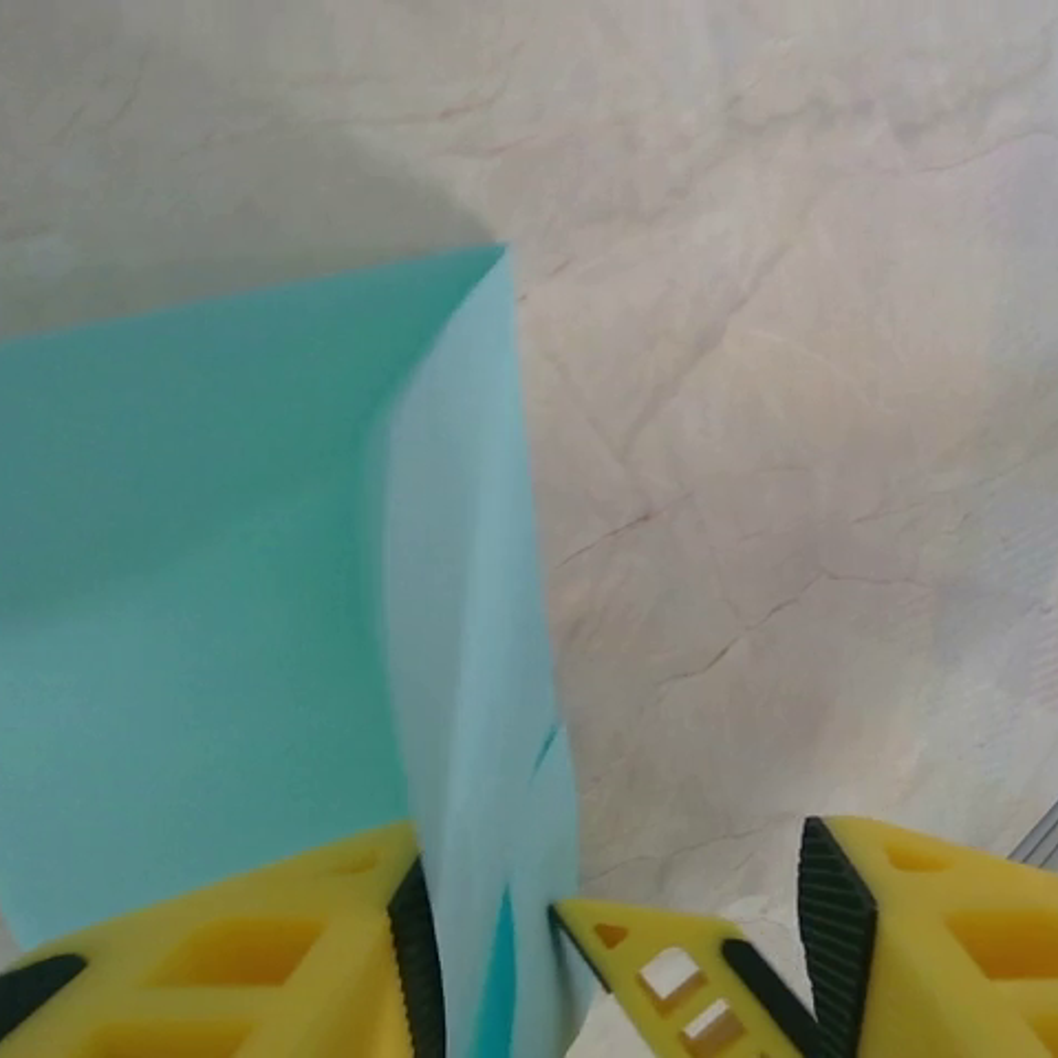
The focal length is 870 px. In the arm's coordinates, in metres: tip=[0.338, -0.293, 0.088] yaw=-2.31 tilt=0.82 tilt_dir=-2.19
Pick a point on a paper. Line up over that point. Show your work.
Paper: at (232, 523)
Where the gripper would land: (312, 648)
Gap right in the image ≈ -0.009 m
Gap up in the image ≈ 0.024 m
Image right, in the arm's axes = (cos(yaw), sin(yaw)) = (cos(-2.31), sin(-2.31)) = (-0.674, -0.739)
Image up, in the arm's axes = (-sin(yaw), cos(yaw)) = (0.739, -0.674)
Move = gap right × image right + gap up × image up = -0.009 × (-0.674, -0.739) + 0.024 × (0.739, -0.674) = (0.024, -0.010) m
New position = tip + move = (0.338, -0.293) + (0.024, -0.010) = (0.362, -0.303) m
Length of the move = √(0.024² + (-0.010)²) = 0.026 m
Lined up before the move (within 0.02 m)? 0.026 ≥ 0.02, so no
